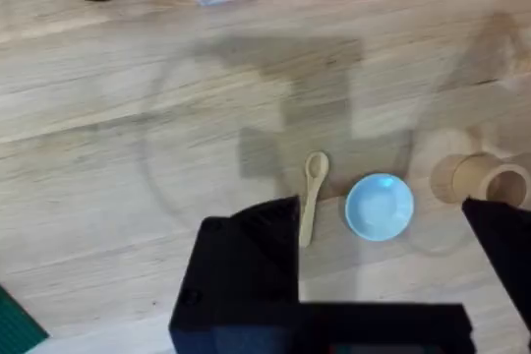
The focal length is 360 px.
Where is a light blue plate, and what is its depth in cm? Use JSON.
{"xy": [380, 200], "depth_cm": 41.1}
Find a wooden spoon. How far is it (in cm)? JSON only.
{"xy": [317, 165], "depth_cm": 39.8}
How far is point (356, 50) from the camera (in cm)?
37.9
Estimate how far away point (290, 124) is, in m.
0.39
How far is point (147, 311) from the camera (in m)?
0.42
